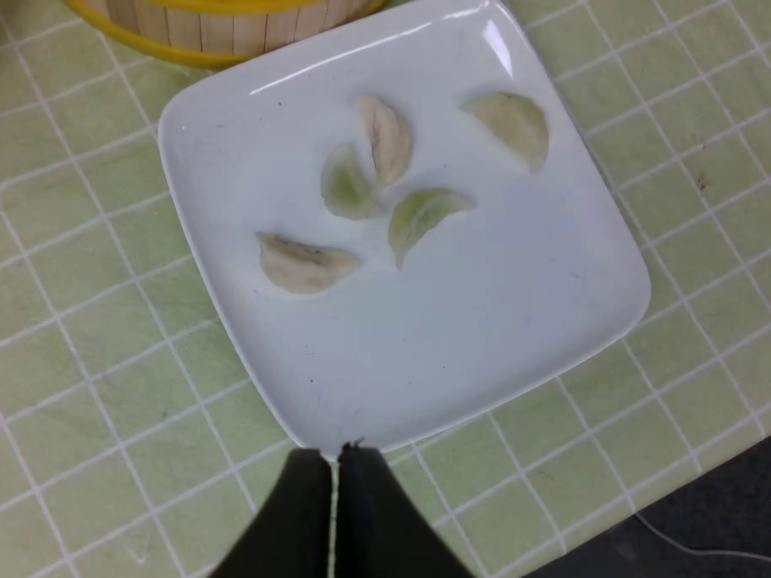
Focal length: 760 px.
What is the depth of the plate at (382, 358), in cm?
43.9
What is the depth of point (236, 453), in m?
0.42
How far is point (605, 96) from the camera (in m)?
0.48
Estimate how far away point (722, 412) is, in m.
0.45
